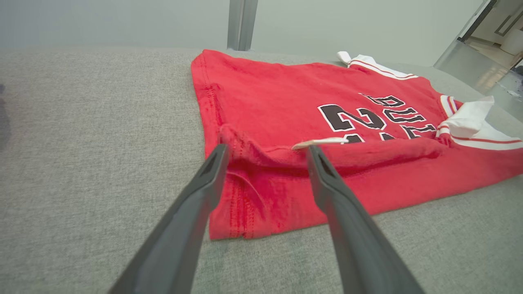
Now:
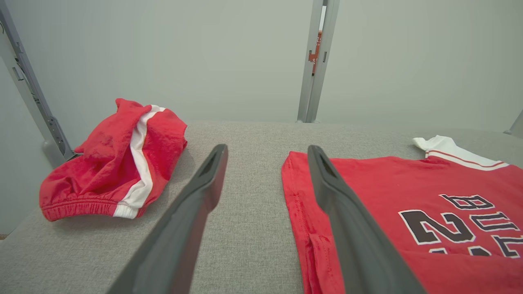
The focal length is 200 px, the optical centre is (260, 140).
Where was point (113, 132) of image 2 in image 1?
out of view
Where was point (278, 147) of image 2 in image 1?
[184, 89]
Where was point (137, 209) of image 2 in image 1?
out of view
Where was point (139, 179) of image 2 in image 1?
out of view
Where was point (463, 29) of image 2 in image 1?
out of view
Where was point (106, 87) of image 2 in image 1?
out of view
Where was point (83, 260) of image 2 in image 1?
out of view
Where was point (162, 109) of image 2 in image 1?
out of view
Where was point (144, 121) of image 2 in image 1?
out of view
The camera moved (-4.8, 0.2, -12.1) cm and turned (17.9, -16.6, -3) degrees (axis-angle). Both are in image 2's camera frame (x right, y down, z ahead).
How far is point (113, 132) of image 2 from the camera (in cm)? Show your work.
Same point in image 1: out of view, so can't triangulate
Depth by eye ≈ 22.9 cm
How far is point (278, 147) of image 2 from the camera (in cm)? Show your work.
Same point in image 1: (184, 89)
Lens distortion: small
With the camera's turn undone = (184, 89) rotated by (-17.9, 16.6, 3) degrees = (248, 152)
Disparity in x = 248 - 278 = -30 px
Pixels from centre = 248 - 260 = -12 px
Depth = (focal length × move right - pixels from centre × move ahead) / disparity = (200 × (-4.8) - (-12) × (-12.1)) / (-30) = (-960 - 145.2) / (-30) = -1105.2 / (-30) = 36.8 cm
